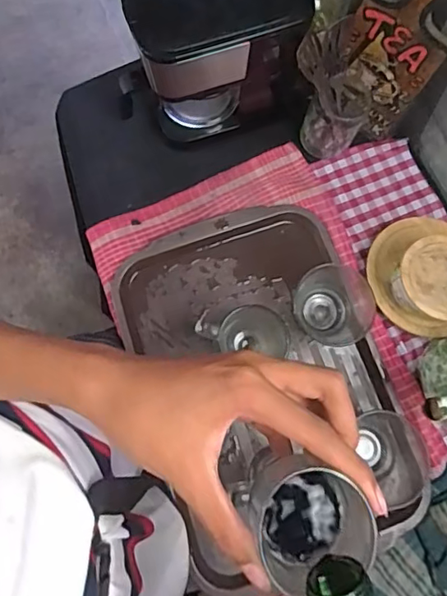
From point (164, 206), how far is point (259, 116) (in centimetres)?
19.9

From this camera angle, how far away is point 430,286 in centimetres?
63.6

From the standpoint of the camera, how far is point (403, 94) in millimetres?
674

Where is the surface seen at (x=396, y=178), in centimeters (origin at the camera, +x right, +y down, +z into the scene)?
(25.6, -18.9, 76.9)

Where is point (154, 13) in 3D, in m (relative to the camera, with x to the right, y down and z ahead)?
(-0.074, -0.314, 0.522)

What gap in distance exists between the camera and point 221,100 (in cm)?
71.0

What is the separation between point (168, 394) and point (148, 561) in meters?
0.268

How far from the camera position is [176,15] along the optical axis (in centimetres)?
52.6

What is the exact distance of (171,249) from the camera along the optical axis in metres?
0.731

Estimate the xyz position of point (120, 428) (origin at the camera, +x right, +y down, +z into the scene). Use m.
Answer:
(-0.055, 0.062, 0.300)

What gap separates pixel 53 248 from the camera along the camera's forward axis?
57.44 inches

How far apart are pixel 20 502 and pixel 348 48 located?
63.3cm

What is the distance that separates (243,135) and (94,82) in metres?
0.245

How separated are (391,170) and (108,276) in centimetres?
44.0

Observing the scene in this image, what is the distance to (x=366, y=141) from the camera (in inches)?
29.93

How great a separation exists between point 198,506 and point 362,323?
15.24 inches

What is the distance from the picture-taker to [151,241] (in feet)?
2.410

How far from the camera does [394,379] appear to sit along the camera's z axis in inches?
28.59
